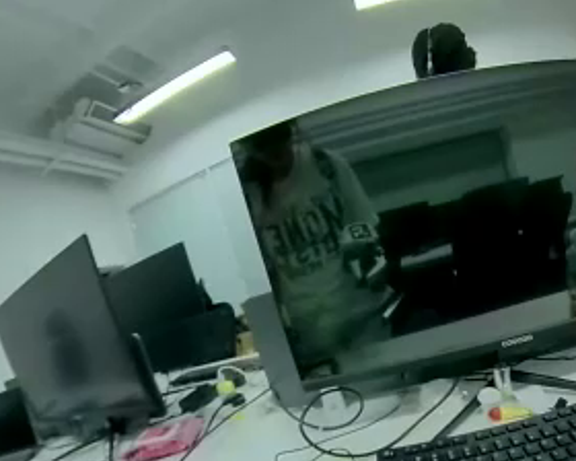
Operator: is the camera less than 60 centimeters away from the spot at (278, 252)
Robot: Yes
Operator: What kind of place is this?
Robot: It looks like an office or lab with computer monitors on white desks.
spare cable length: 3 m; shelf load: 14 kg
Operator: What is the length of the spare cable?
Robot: 3 m
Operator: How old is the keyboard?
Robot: The photo can't show how old the keyboard is.
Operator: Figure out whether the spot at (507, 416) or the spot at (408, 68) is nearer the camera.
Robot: The spot at (507, 416)
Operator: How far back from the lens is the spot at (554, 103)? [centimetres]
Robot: About 32.6 centimeters
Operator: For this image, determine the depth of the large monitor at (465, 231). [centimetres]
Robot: About 35.1 centimeters
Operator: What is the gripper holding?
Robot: Nothing that can be seen.
